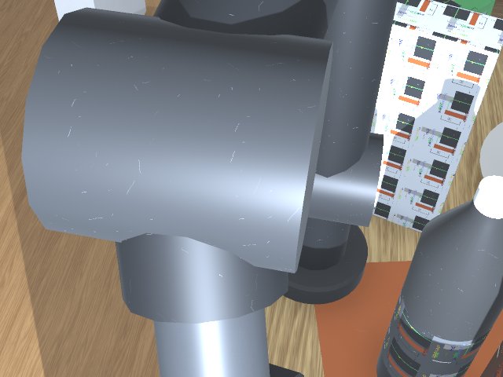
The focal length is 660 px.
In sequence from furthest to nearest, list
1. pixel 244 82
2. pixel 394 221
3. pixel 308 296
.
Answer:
pixel 394 221 → pixel 308 296 → pixel 244 82

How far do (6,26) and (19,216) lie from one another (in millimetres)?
883

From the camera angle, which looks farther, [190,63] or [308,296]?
[308,296]

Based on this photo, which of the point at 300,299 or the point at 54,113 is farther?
the point at 300,299

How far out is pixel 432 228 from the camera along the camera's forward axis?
0.560 m

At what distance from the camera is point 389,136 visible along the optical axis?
0.778m

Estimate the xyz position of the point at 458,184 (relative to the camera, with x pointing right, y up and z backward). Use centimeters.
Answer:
(28.9, 0.5, -92.6)

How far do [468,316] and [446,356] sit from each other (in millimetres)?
72

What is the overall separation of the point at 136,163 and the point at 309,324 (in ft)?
1.859

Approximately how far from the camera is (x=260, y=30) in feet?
0.897

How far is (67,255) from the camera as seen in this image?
5.536 ft

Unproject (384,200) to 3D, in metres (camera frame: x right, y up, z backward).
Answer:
(0.172, -0.016, -0.857)

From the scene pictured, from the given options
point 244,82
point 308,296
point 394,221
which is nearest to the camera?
point 244,82

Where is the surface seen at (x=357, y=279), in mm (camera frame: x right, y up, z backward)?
(126, -108, -789)

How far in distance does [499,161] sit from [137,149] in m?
0.798

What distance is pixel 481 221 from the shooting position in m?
0.514

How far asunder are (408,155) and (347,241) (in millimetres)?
128

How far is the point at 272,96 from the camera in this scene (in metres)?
0.243

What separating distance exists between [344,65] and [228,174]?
353mm

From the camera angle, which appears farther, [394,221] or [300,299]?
[394,221]

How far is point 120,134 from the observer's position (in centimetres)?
24.7

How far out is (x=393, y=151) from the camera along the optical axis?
792 millimetres

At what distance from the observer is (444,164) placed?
0.770 m
